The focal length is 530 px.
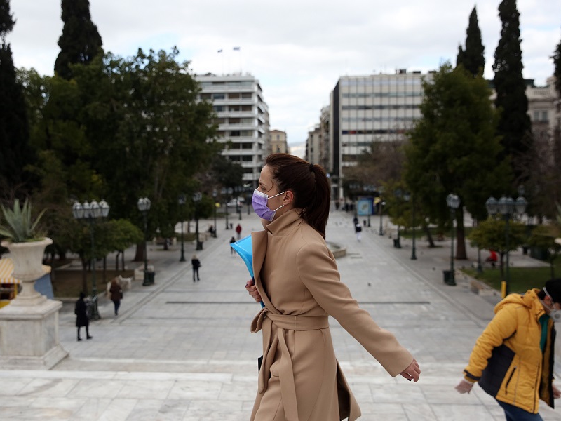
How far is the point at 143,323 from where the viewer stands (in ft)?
49.7

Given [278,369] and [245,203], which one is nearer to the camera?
[278,369]

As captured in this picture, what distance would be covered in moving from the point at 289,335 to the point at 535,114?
5980cm

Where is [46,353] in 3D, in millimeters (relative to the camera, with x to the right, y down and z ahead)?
(-3718, 2268, 8366)

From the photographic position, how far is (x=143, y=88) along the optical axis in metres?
23.8

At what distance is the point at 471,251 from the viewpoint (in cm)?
3080

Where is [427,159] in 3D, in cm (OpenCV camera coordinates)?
(683, -237, 2494)

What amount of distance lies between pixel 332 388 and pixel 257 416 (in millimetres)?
395

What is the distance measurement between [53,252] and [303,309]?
58.2ft

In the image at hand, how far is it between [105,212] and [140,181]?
8.50 m

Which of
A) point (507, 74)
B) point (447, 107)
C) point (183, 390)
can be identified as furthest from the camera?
point (507, 74)

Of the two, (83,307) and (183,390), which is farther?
(83,307)

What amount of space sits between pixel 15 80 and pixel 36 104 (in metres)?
4.93

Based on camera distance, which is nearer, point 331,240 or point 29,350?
point 29,350

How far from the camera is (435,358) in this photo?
37.9 feet

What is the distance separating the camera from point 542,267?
24.1 m

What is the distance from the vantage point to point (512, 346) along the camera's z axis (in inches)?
158

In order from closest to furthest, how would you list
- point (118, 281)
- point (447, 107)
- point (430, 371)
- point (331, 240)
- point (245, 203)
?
point (430, 371) < point (118, 281) < point (447, 107) < point (331, 240) < point (245, 203)

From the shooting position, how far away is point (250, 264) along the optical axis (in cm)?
268

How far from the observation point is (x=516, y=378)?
400cm

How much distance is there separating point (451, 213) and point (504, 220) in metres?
2.22

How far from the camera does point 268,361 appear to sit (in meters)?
2.57

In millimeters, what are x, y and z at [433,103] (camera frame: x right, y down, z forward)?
(7245, -5062, 25353)
